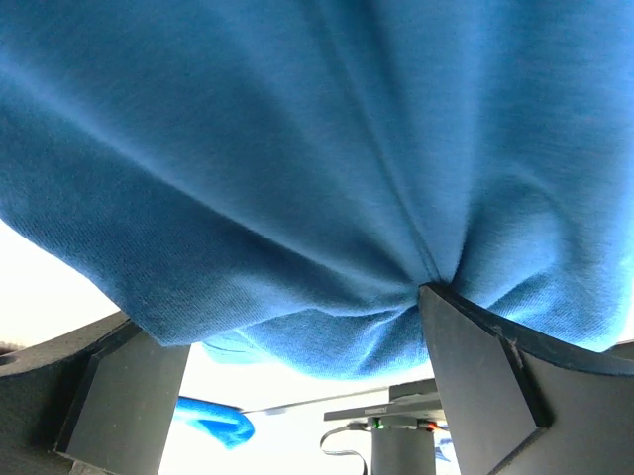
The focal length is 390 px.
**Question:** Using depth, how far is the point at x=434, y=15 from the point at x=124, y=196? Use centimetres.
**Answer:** 8.4

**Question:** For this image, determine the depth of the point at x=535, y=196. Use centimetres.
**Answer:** 10.8

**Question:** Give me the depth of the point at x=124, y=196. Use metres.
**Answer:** 0.100

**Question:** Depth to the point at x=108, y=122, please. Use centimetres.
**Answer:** 8.7

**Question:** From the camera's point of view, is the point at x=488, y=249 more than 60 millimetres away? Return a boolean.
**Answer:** true

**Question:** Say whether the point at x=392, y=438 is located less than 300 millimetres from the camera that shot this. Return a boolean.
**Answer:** false

